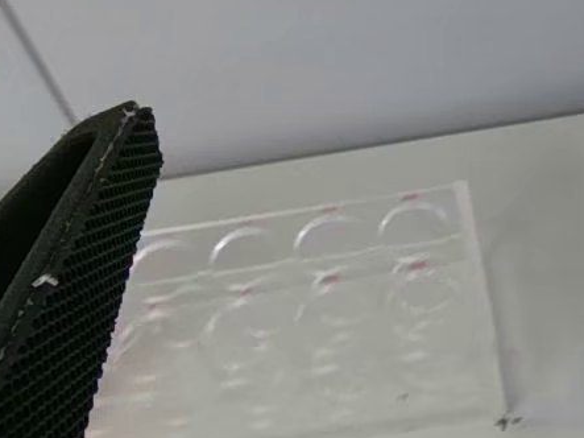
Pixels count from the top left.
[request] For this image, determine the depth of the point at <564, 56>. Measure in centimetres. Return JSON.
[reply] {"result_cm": 46.2}
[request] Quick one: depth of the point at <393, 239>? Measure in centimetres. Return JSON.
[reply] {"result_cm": 36.7}
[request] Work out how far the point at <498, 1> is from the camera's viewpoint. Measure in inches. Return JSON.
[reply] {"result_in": 17.1}
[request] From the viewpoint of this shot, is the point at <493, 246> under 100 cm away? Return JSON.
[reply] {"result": true}
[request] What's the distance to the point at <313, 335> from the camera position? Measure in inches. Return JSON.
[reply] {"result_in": 16.3}
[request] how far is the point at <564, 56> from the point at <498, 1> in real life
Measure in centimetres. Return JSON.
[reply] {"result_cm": 5.7}
